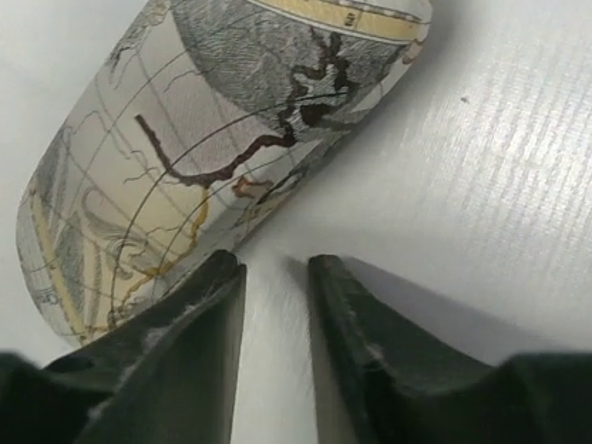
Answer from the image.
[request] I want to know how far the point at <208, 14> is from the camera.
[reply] 13 cm.
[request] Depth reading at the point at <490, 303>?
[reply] 13 cm.
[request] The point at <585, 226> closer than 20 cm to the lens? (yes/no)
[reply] Yes.
